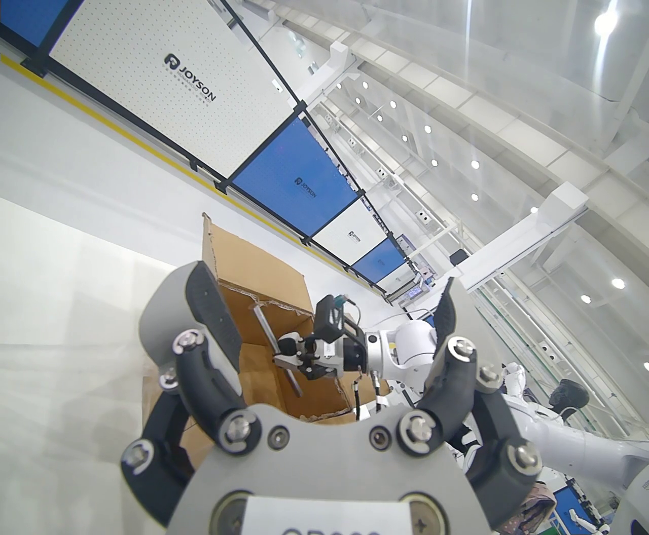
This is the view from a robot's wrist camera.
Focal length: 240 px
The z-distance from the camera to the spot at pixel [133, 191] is 4.5 feet.
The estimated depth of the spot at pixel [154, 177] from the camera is 5.3 feet.
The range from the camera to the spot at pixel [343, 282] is 12.8 feet.
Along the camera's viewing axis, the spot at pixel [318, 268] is 11.0 feet out.
